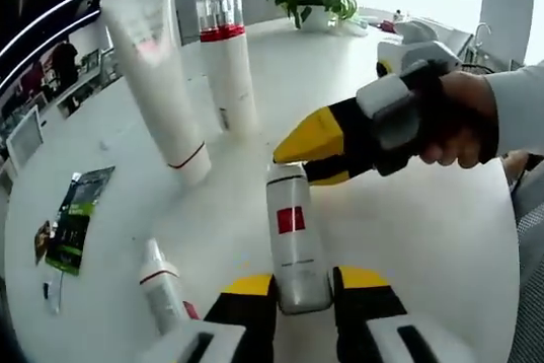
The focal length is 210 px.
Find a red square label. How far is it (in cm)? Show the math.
Location: (290, 217)
Opposite edges: (277, 222), (303, 218)
Size in the image = sqrt((303 - 277)^2 + (222 - 218)^2) = 26 px
True size: about 1.4 cm
Depth = focal length * true size / size in the image = 210 * 1.4 / 26 = 11.3 cm
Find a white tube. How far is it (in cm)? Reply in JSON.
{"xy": [152, 74], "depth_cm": 11.1}
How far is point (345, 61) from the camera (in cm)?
45.9
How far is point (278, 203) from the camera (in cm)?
12.2
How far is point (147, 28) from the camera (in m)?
0.093
